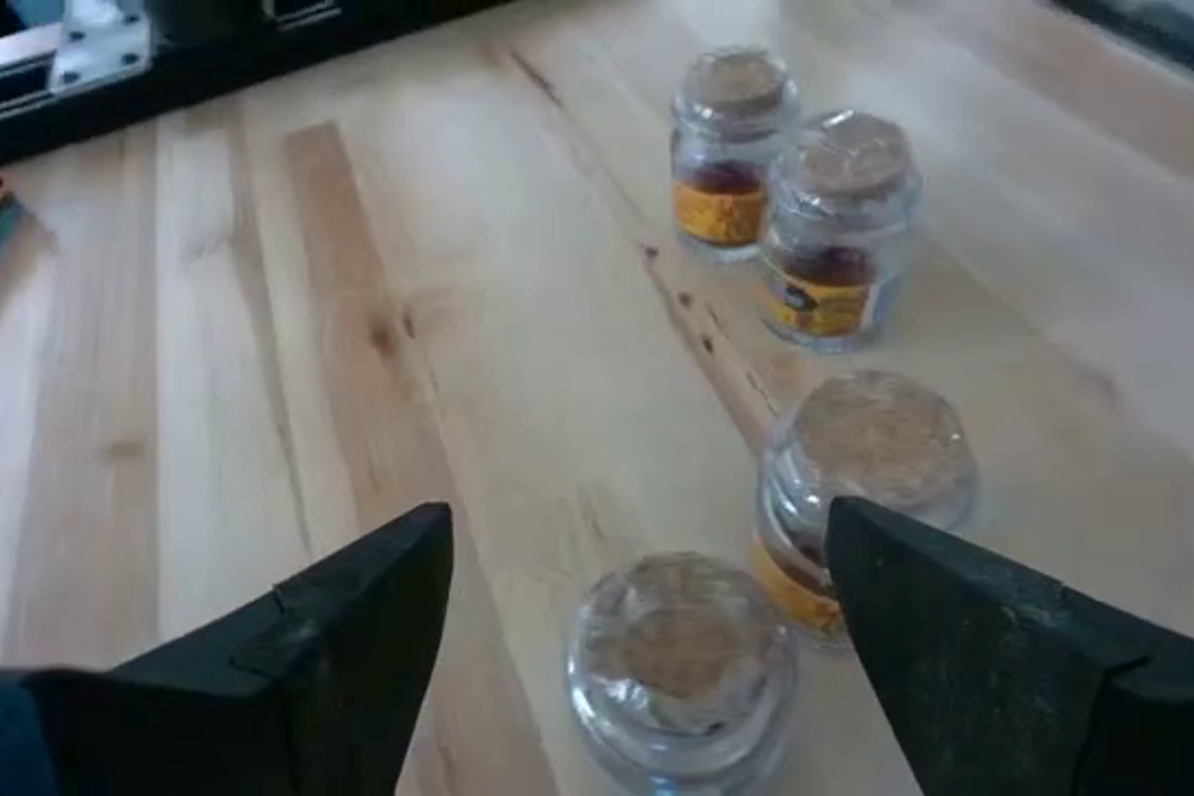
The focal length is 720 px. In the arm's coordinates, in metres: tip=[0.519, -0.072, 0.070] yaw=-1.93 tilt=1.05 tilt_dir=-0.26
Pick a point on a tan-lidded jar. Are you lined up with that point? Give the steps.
Tan-lidded jar: pixel (737, 98)
Where the gripper would land if lowered straight down: (655, 583)
Offset right in the image ≈ 0.034 m
Offset up in the image ≈ 0.144 m
Image right, in the arm's axes = (cos(yaw), sin(yaw)) = (cos(-1.93), sin(-1.93)) = (-0.352, -0.936)
Image up, in the arm's axes = (-sin(yaw), cos(yaw)) = (0.936, -0.352)
Move = offset right * image right + offset up * image up = 0.034 * (-0.352, -0.936) + 0.144 * (0.936, -0.352) = (0.123, -0.083) m
New position = tip + move = (0.519, -0.072) + (0.123, -0.083) = (0.642, -0.155) m
Distance to move = sqrt(0.123^2 + (-0.083)^2) = 0.148 m
Lined up (within 0.02 m)? 0.148 >= 0.02, so no
